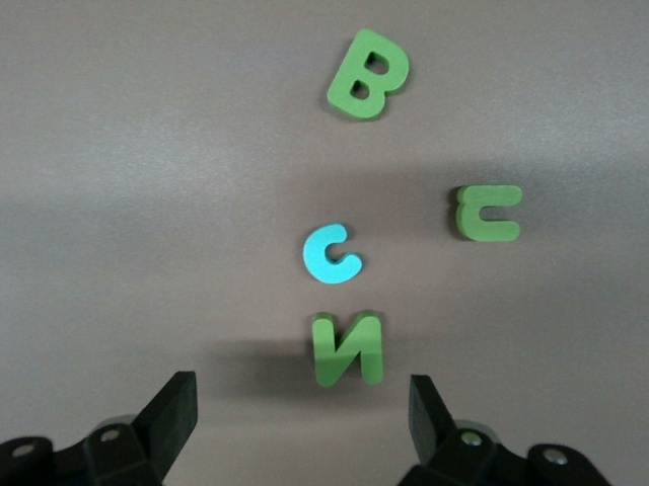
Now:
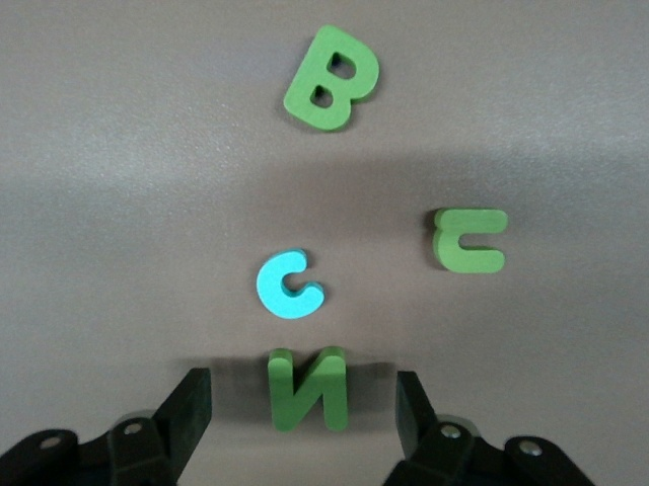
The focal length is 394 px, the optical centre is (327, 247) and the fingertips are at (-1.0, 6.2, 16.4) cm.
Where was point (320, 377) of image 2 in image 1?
[358, 336]
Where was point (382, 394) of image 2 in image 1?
[413, 353]
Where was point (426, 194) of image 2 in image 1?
[449, 174]
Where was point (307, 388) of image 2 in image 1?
[347, 346]
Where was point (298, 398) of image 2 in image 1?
[339, 354]
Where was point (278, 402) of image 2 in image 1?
[321, 359]
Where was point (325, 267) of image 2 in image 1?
[362, 239]
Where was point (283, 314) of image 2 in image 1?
[326, 280]
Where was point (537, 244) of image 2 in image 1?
[549, 217]
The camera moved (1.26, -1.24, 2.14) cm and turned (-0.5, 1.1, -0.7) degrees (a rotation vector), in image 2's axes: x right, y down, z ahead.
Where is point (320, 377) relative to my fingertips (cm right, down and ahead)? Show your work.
Same point in image 1: (358, 336)
Lens distortion: small
With the camera's turn undone = (358, 336) rotated by (0.5, -1.1, 0.7) degrees = (349, 333)
Parallax in y = 333 - 377 = -44 px
Pixels from centre = 333 - 247 = 86 px
Depth = (focal length × move down - pixels from centre × move ahead) / parallax = (394 × (-1.24) - 86 × 2.14) / (-44) = (-488.56 - 184.04) / (-44) = -672.6 / (-44) = 15.3 cm
Right of the camera = (x - centre x) × depth / focal length = (320 - 327) × 15.3 / 394 = -0.3 cm
Down from the camera = (y - centre y) × depth / focal length = (377 - 247) × 15.3 / 394 = 5.0 cm
Offset = (right, down, depth) - fingertips = (-0.3, 5.0, 15.3) - (-1.0, 6.2, 16.4) = (0.7, -1.2, -1.1) cm
Between the fingers? maybe
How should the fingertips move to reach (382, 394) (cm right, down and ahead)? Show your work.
Same point in image 1: (413, 353)
Lens distortion: small
With the camera's turn undone = (413, 353) rotated by (0.5, -1.1, 0.7) degrees = (404, 350)
Parallax in y = 350 - 394 = -44 px
Pixels from centre = 350 - 247 = 103 px
Depth = (focal length × move down - pixels from centre × move ahead) / parallax = (394 × (-1.24) - 103 × 2.14) / (-44) = (-488.56 - 220.42) / (-44) = -708.98 / (-44) = 16.1 cm
Right of the camera = (x - centre x) × depth / focal length = (382 - 327) × 16.1 / 394 = 2.2 cm
Down from the camera = (y - centre y) × depth / focal length = (394 - 247) × 16.1 / 394 = 6.0 cm
Offset = (right, down, depth) - fingertips = (2.2, 6.0, 16.1) - (-1.0, 6.2, 16.4) = (3.2, -0.2, -0.3) cm
Between the fingers? maybe
